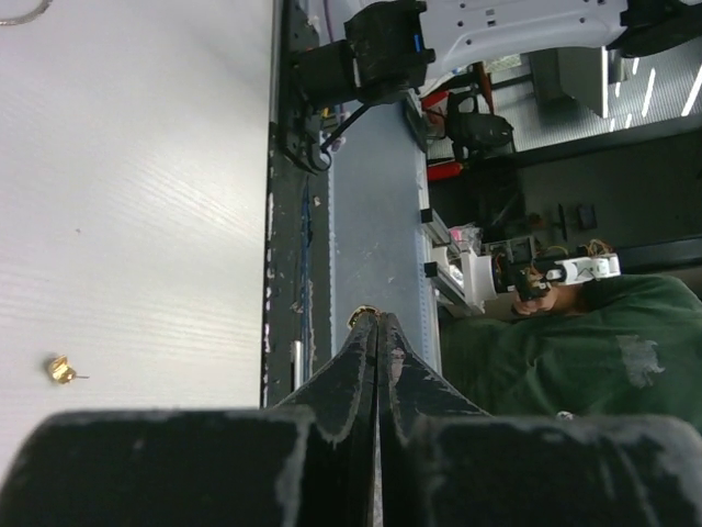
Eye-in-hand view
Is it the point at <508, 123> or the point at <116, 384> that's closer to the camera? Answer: The point at <116, 384>
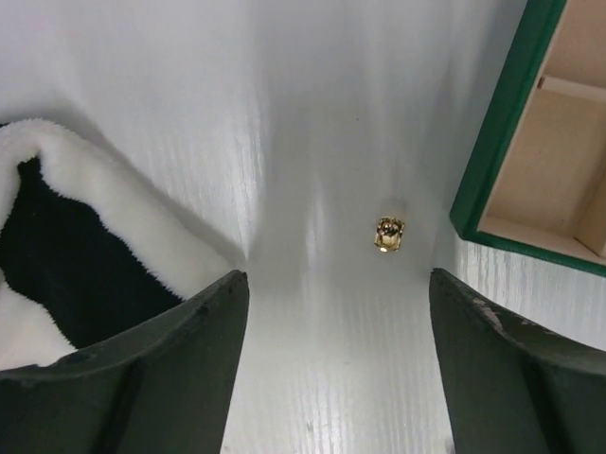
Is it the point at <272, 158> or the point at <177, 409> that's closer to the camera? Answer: The point at <177, 409>
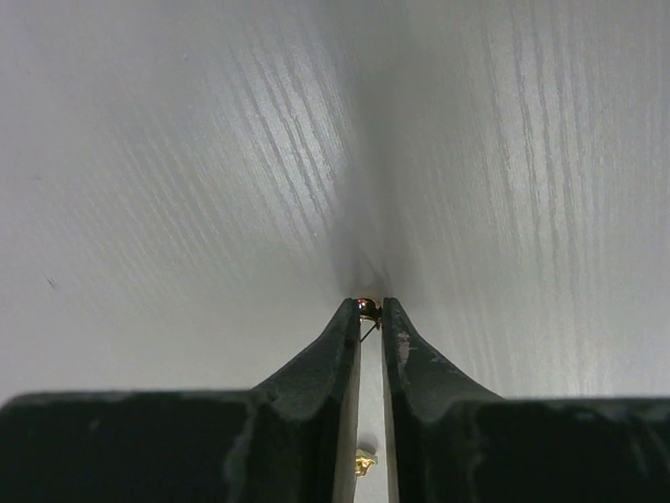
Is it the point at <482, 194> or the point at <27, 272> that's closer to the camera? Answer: The point at <482, 194>
